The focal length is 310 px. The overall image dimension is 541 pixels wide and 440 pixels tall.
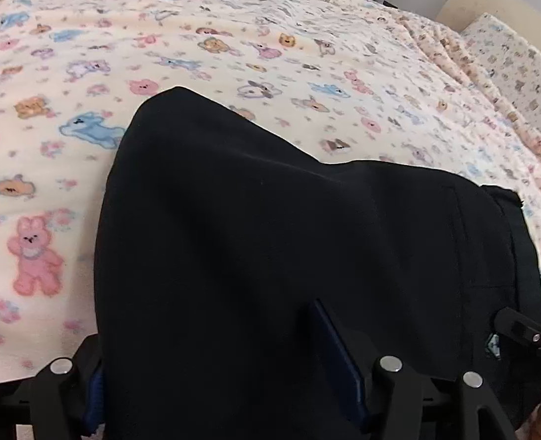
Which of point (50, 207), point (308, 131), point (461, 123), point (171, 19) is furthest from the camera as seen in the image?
point (461, 123)

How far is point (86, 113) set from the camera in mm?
192

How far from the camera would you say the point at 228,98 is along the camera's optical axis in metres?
0.257

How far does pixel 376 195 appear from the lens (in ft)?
0.607

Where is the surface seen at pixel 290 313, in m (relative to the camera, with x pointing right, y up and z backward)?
(0.009, -0.040, -0.126)

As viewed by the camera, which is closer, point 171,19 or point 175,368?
point 175,368

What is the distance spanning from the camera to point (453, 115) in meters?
0.477

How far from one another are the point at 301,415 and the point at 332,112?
27.7 centimetres

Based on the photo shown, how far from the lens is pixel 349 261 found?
0.490ft

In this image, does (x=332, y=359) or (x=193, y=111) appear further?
(x=193, y=111)

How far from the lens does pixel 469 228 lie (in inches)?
7.64

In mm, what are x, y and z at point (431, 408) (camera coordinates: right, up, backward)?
(48, -52, -66)

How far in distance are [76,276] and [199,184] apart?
7.5 cm

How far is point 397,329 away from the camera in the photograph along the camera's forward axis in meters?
0.146

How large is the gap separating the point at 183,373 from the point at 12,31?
423 mm

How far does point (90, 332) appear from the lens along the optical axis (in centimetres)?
11.7

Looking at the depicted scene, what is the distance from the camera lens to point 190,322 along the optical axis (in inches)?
4.39

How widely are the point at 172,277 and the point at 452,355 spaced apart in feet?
0.532

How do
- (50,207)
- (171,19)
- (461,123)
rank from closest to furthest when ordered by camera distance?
(50,207) → (171,19) → (461,123)

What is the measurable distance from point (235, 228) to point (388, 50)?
67.5 centimetres

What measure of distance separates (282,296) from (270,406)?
47 millimetres

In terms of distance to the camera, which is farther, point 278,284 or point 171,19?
point 171,19

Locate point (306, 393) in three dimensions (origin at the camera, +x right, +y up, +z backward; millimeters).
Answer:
(17, -72, -114)
